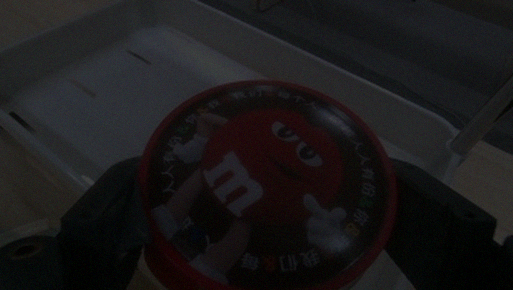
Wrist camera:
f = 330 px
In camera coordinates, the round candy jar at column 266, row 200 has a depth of 7.8 centimetres.
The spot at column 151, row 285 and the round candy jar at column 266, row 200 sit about 17.6 centimetres from each other.
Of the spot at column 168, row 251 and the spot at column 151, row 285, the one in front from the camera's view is the spot at column 168, row 251.
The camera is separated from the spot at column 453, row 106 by 138.7 centimetres.
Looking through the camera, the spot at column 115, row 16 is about 30.7 centimetres away.
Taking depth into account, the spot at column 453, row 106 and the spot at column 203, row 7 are 136.0 centimetres apart.
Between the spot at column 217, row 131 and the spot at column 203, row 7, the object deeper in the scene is the spot at column 203, row 7.
